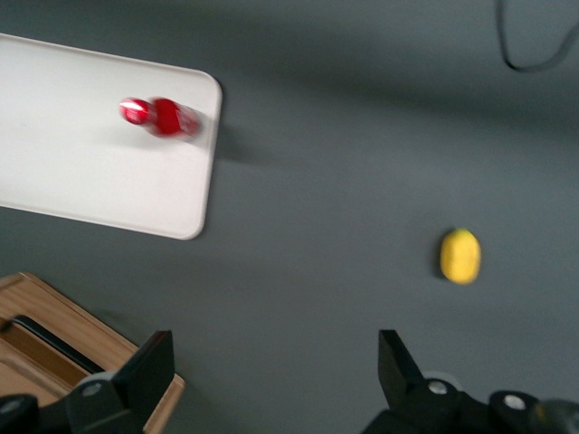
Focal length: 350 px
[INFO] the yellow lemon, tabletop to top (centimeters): 5
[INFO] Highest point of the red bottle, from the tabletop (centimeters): 16
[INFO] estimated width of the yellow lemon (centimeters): 6
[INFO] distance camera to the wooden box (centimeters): 45
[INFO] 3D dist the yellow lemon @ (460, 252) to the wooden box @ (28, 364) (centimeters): 62
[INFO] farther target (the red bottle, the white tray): white tray
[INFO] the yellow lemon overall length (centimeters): 9
